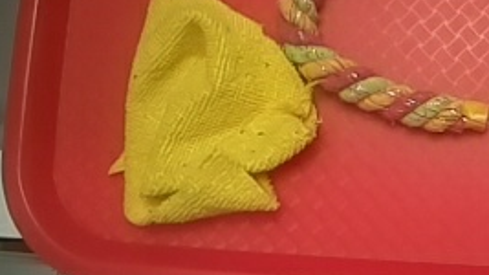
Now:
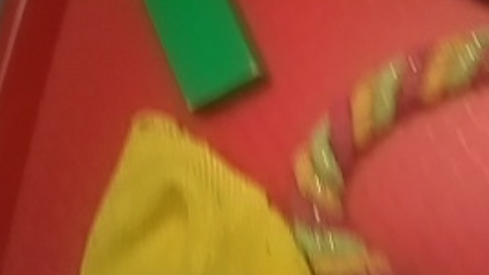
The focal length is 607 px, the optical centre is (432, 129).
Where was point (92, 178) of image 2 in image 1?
[122, 43]
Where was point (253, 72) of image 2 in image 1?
out of view
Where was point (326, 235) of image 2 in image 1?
[309, 47]
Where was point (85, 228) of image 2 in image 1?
[121, 80]
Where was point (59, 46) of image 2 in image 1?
out of view
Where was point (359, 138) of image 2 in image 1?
out of view
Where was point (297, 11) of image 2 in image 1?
out of view
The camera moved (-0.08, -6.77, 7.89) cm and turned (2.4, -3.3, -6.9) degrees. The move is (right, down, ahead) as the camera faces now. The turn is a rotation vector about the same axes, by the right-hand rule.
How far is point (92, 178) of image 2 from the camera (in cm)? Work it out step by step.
Match in image 1: (122, 43)
Lens distortion: too large to triangulate
Depth by eye ≈ 23.1 cm
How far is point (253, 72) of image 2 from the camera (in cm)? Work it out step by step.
Match in image 1: out of view, so can't triangulate
Depth by eye ≈ 21.8 cm
